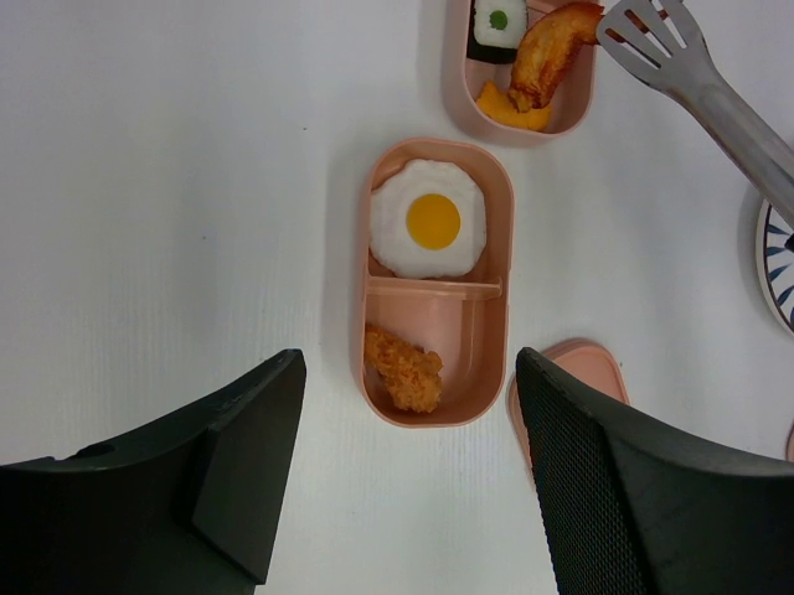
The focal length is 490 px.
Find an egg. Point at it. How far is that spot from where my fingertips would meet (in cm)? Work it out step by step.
Where the fingertips would meet: pixel (406, 360), depth ≈ 14.9 cm
Egg: pixel (428, 207), depth ≈ 34.5 cm
Ahead = object depth - fingertip depth = 34.5 - 14.9 = 19.6 cm
Right of the fingertips ≈ 1.7 cm
Down from the fingertips ≈ -8.4 cm
Total distance = sqrt(ahead^2 + right^2 + down^2) = sqrt(19.6^2 + 1.7^2 + (-8.4)^2) = 21.4 cm
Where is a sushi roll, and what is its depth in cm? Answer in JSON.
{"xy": [498, 21], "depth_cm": 34.0}
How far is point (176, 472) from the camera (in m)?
0.073
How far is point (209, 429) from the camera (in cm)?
8.7
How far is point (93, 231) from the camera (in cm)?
30.0
